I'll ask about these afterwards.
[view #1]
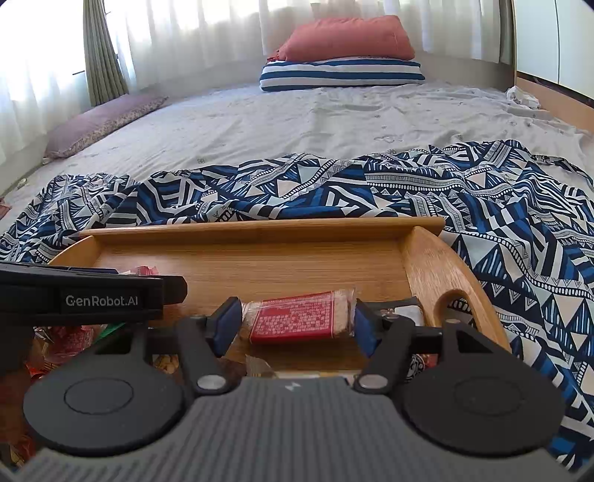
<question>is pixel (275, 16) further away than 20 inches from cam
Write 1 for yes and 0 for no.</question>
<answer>1</answer>
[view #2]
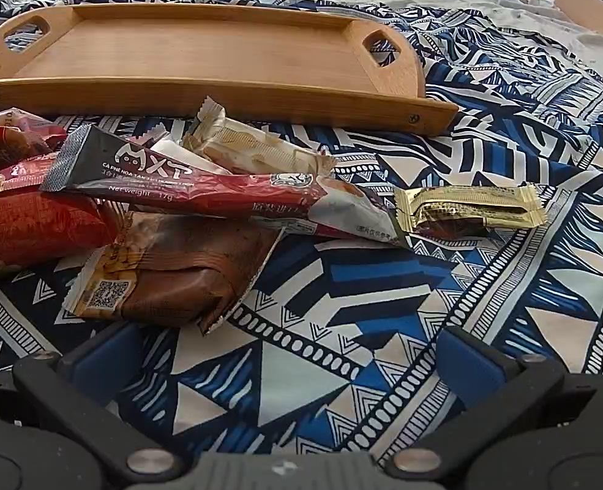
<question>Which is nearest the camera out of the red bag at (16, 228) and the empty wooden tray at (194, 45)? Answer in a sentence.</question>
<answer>I'd say the red bag.</answer>
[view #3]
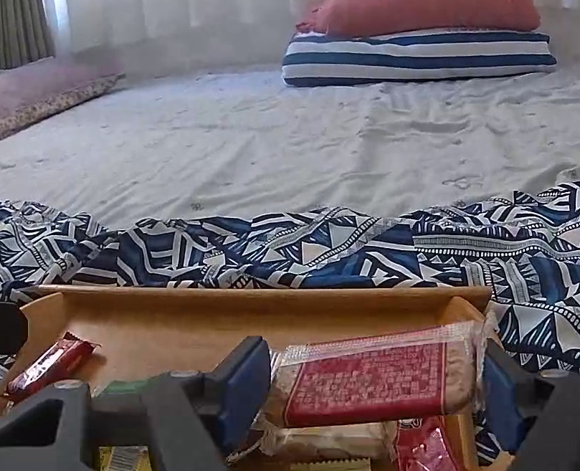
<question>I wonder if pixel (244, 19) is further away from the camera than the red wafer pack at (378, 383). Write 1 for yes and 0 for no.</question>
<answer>1</answer>
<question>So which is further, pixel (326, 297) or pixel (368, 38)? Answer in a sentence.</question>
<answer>Pixel (368, 38) is farther.</answer>
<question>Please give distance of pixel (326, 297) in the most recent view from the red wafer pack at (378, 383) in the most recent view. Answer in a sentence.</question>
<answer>They're about 10.1 inches apart.</answer>
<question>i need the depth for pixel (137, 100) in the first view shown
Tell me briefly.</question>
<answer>About 46.2 inches from the camera.</answer>
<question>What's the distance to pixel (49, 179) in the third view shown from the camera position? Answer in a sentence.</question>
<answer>Pixel (49, 179) in the third view shown sits about 32.2 inches away.</answer>
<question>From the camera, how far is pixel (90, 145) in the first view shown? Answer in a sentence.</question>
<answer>The camera is 36.0 inches from pixel (90, 145) in the first view shown.</answer>
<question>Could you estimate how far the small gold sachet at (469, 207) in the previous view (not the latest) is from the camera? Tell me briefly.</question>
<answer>Roughly 8.1 inches from the viewpoint.</answer>
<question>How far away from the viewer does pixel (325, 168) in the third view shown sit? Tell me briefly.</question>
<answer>Approximately 27.0 inches.</answer>
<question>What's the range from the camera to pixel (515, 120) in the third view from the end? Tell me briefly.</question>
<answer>Somewhere near 19.8 inches.</answer>
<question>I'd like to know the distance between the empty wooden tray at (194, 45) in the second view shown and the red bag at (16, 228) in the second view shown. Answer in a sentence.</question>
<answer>I get 11.5 inches.</answer>
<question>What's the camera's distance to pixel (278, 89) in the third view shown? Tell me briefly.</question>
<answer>48.3 inches from the camera.</answer>
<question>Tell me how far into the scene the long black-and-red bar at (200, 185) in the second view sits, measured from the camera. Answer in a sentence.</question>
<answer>It's 6.7 inches away.</answer>
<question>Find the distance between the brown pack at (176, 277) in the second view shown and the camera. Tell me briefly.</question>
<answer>Approximately 6.0 inches.</answer>
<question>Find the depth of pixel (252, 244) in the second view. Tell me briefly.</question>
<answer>6.4 inches from the camera.</answer>
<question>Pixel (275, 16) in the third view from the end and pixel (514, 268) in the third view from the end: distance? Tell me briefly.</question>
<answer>Somewhere around 56.5 inches.</answer>
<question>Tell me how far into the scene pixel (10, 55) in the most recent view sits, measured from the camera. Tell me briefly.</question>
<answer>About 60.7 inches from the camera.</answer>
